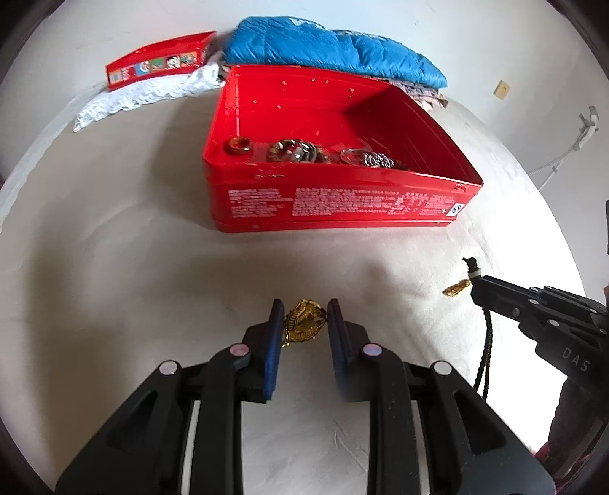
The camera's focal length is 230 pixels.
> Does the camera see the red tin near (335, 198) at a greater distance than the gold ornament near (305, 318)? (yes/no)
yes
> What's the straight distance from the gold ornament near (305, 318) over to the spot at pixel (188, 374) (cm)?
6.7 centimetres
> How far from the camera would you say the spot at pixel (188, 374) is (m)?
0.069 metres
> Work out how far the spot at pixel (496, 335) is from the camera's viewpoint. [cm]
16.7 centimetres
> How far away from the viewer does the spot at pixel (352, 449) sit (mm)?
109 millimetres
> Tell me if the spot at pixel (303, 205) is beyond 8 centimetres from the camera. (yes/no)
yes
